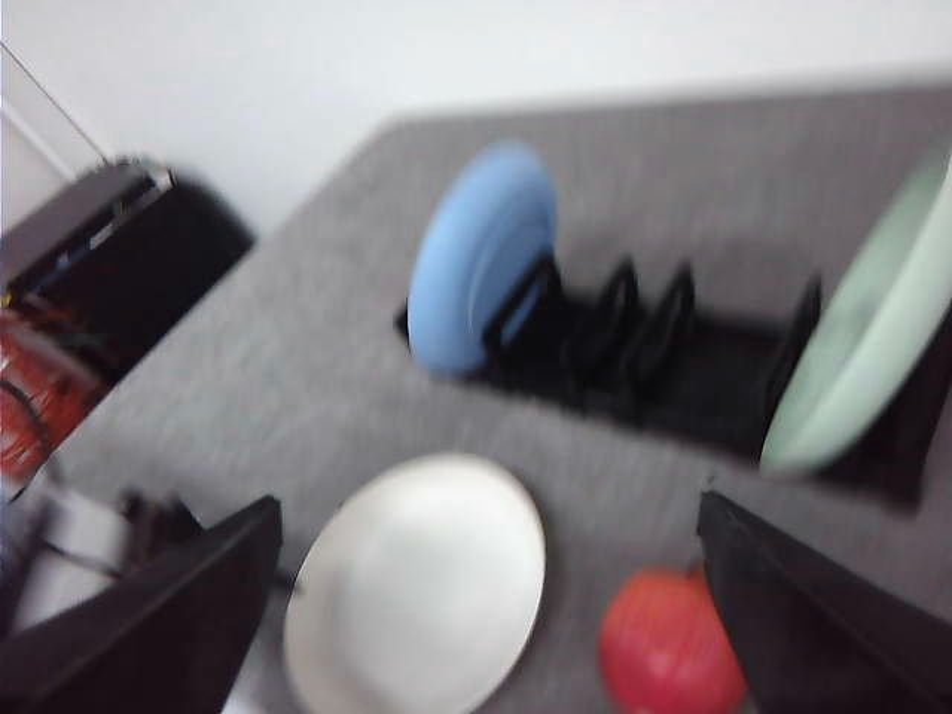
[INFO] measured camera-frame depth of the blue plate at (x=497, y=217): 48.1 centimetres
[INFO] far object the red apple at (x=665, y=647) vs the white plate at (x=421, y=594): The white plate
